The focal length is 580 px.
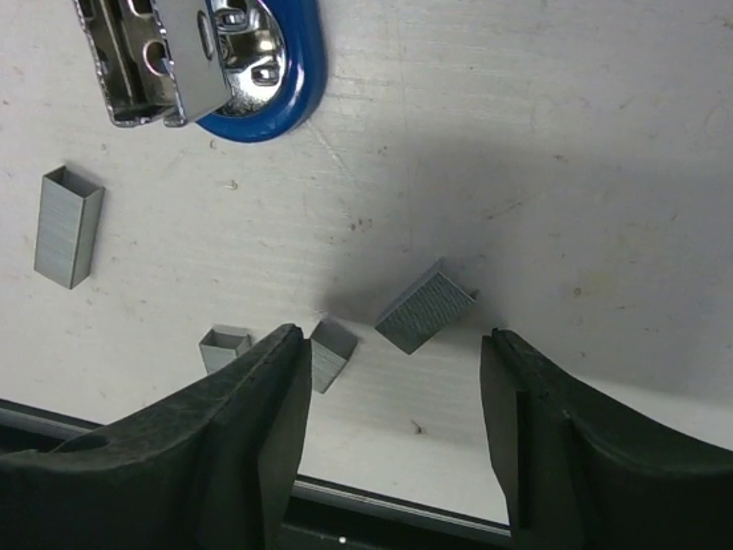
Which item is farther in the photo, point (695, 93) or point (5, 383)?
point (5, 383)

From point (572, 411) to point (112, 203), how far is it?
13.4cm

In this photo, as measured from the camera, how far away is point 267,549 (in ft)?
0.367

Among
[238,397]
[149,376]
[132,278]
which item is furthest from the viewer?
[149,376]

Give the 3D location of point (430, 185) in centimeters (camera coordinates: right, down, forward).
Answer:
(1.5, -2.0, 13.1)

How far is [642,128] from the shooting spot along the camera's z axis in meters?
0.110

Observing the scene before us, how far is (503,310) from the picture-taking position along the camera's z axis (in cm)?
14.3

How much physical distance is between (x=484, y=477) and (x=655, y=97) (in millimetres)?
125

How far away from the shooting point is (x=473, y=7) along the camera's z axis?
0.107 metres

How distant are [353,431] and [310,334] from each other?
4.0 cm

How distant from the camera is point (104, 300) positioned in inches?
7.39

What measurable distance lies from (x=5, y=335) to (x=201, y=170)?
0.120m

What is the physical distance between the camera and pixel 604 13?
101 mm

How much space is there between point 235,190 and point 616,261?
9.4 centimetres

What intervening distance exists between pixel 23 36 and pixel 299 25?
0.075 m

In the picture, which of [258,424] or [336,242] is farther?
[336,242]

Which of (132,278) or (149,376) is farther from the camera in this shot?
(149,376)

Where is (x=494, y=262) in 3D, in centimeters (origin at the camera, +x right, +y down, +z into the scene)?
(3.1, -0.3, 13.7)

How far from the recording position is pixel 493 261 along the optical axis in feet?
0.448

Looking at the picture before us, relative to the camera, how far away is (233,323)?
176 millimetres

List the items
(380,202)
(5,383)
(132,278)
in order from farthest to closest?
(5,383)
(132,278)
(380,202)

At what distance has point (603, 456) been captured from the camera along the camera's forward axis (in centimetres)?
6.5

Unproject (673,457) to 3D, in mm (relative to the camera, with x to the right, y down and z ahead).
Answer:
(35, 21, 63)
